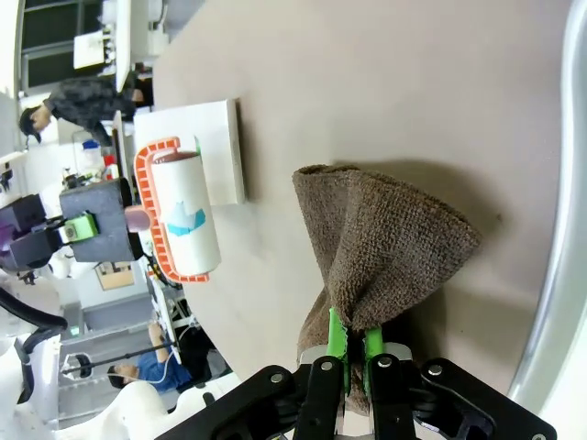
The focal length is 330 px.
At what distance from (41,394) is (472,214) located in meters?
4.480

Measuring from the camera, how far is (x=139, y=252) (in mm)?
292

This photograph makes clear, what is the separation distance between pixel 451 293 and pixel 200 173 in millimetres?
194

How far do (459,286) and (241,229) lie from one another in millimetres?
257

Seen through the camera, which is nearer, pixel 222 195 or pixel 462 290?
pixel 462 290

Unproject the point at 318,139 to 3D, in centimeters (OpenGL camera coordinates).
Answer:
(2.0, 5.9, -21.4)

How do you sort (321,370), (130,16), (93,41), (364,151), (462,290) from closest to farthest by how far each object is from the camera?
1. (321,370)
2. (462,290)
3. (364,151)
4. (130,16)
5. (93,41)

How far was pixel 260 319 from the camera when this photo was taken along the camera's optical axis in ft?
1.233

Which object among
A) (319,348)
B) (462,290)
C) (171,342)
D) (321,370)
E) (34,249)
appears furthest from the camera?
(171,342)

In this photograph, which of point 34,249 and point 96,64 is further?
point 96,64

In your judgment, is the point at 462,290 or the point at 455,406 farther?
the point at 462,290

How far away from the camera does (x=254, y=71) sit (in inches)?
10.44

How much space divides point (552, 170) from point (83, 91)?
2.184m

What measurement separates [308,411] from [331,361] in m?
0.024

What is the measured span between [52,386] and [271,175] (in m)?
4.687

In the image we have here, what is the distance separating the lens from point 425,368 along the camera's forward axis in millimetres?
94

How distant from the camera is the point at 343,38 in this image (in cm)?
17.0

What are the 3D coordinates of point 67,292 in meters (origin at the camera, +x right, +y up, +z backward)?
(-3.651, -1.041, -4.642)

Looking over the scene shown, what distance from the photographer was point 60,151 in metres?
4.468

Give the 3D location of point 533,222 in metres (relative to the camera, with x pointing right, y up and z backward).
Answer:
(0.096, 0.003, -0.106)

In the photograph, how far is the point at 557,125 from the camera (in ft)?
0.291

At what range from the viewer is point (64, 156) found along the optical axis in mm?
4518

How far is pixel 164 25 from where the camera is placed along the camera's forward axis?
10.636 feet
